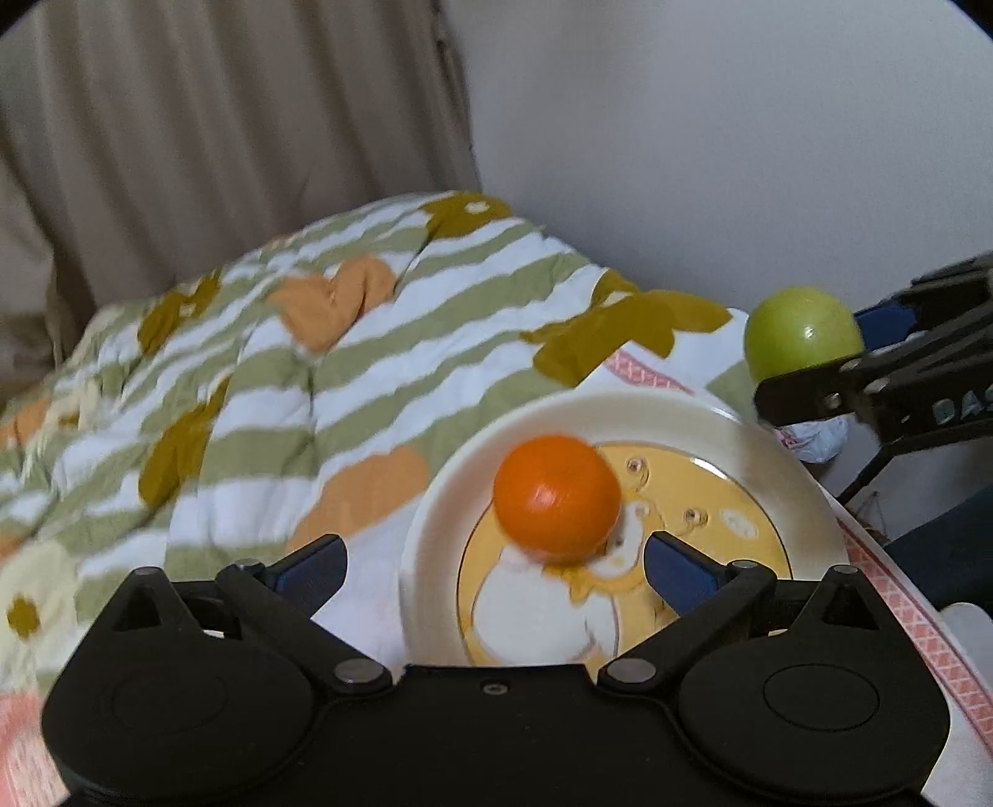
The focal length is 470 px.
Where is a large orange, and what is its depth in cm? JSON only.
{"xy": [557, 494], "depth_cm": 19.0}
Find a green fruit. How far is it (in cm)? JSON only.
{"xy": [801, 326], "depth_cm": 14.5}
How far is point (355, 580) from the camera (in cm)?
22.3
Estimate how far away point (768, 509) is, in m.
0.209
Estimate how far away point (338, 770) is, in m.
0.042
